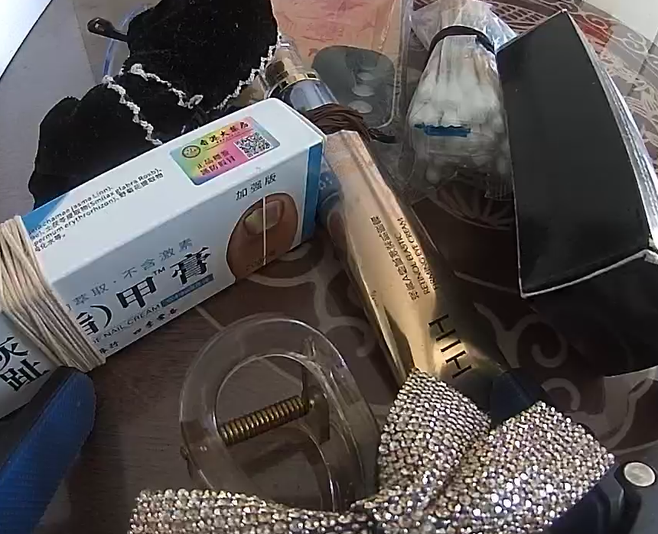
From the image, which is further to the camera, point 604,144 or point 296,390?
point 296,390

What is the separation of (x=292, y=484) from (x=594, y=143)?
10.9 cm

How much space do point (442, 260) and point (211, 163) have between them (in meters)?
0.07

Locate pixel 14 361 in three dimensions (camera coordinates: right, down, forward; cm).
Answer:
(-7.2, 2.3, 9.1)

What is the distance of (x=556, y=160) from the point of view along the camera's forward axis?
4.13 inches

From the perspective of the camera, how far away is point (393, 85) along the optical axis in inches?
6.90

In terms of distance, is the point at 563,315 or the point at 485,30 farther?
the point at 485,30

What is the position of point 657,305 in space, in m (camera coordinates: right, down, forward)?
(0.073, 0.009, 0.086)

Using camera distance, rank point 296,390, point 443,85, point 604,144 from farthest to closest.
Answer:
point 443,85
point 296,390
point 604,144

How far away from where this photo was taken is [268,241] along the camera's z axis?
13.0 centimetres

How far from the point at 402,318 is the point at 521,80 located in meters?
0.08

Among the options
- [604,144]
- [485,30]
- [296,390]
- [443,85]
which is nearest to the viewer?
[604,144]

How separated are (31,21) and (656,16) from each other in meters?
0.49

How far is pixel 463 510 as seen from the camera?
66 mm

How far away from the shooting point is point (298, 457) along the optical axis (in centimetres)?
11.1

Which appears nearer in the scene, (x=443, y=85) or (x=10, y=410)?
(x=10, y=410)

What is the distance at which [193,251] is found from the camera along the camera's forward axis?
110mm

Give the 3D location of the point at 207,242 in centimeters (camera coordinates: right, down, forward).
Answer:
(-2.9, -0.6, 11.1)

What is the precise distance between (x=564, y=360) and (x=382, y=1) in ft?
0.62

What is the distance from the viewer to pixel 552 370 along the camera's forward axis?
0.13 m

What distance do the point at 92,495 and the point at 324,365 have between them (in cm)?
7.0

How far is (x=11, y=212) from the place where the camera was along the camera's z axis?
0.14 meters

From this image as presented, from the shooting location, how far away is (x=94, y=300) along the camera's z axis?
0.10m
